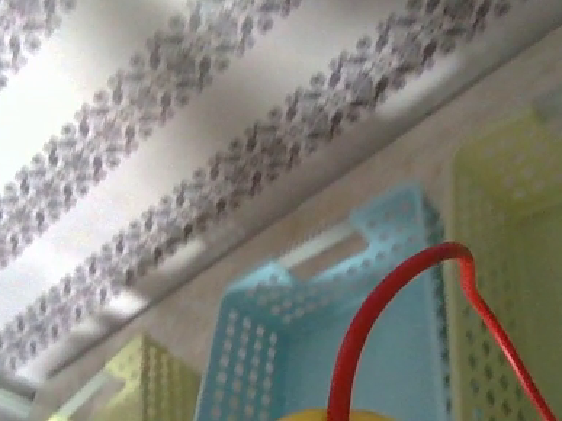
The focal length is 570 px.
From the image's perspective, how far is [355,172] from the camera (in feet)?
2.026

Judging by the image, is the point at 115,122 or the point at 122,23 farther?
the point at 115,122

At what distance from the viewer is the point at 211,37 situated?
1.821ft

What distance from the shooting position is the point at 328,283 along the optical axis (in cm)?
48.0

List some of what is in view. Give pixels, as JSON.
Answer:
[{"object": "red cable", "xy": [363, 323]}]

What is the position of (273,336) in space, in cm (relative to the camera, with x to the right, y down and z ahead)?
(-0.6, 11.4, 51.9)

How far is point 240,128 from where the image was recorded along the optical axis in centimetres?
62.0

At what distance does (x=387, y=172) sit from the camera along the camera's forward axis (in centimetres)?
57.6

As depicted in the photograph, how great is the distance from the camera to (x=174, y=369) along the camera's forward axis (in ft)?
1.852

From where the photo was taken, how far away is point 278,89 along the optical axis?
58.7 cm

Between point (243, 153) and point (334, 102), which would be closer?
point (334, 102)

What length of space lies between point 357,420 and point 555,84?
467 millimetres

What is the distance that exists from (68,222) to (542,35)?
1.873ft

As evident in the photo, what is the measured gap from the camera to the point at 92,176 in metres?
0.670

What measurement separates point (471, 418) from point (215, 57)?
421 mm

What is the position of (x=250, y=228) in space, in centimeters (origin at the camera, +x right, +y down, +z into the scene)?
(-3.6, 2.3, 70.5)

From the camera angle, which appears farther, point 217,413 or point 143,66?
point 143,66

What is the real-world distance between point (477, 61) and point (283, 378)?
354 millimetres
